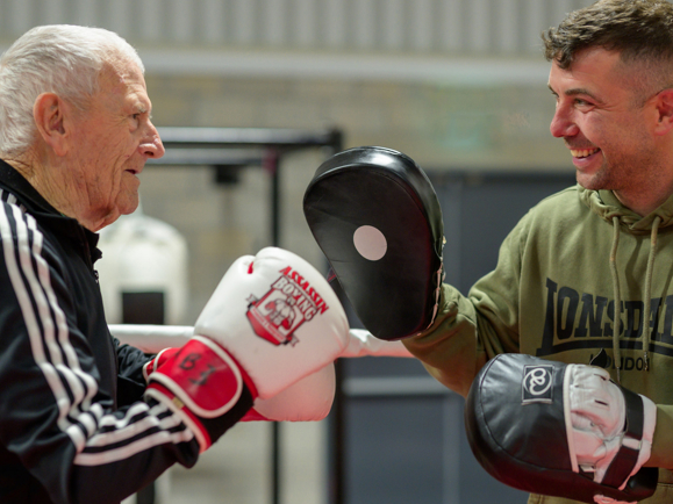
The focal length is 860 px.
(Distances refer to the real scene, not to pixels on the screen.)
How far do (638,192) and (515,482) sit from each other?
0.52 meters

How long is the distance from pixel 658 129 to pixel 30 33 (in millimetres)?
903

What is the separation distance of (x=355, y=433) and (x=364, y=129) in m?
1.69

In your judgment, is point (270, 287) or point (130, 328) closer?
point (270, 287)

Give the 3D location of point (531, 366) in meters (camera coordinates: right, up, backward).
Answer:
(0.26, -0.15, -1.13)

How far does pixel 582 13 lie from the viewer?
1.30 meters

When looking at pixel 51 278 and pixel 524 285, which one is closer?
pixel 51 278

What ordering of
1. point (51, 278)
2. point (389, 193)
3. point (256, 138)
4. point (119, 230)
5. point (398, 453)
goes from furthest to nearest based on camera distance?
point (398, 453), point (119, 230), point (256, 138), point (389, 193), point (51, 278)

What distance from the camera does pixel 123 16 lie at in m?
4.58

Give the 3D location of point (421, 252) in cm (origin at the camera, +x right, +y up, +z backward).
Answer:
(12, 0, -122)

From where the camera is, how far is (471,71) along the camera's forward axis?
481 centimetres

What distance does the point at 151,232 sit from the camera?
388 centimetres

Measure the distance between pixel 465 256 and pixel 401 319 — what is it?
355 cm

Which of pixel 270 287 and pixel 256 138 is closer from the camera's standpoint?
pixel 270 287

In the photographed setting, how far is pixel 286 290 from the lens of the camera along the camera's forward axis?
1.11 metres

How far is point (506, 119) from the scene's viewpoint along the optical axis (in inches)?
191

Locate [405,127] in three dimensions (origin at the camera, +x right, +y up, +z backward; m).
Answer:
(0.38, 0.70, -4.81)

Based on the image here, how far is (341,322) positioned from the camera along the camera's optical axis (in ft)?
3.78

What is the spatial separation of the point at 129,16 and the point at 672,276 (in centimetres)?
390

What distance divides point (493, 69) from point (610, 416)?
13.1 feet

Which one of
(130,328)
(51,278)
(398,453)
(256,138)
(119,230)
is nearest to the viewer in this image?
(51,278)

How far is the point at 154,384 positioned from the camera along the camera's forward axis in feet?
3.38

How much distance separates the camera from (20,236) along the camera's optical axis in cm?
99
